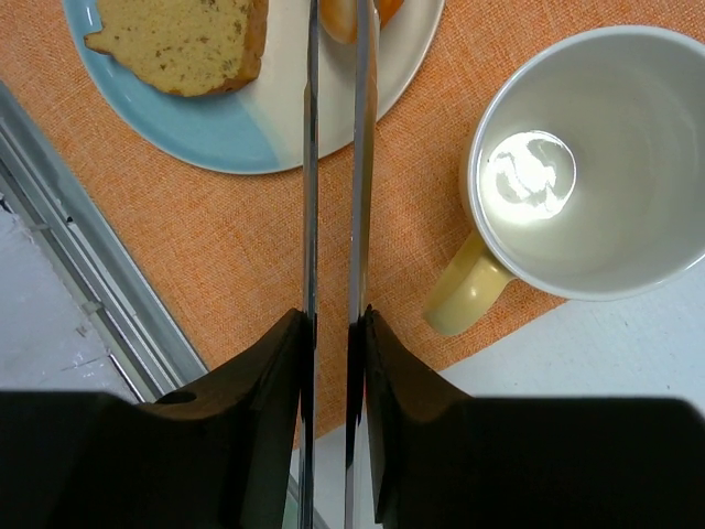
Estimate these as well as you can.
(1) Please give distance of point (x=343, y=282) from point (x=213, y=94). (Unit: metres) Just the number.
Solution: 0.127
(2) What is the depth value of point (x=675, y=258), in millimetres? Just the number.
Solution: 135
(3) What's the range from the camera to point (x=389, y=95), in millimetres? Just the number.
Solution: 219
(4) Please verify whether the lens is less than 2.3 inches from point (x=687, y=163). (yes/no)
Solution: no
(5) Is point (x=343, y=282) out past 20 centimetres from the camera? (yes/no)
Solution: yes
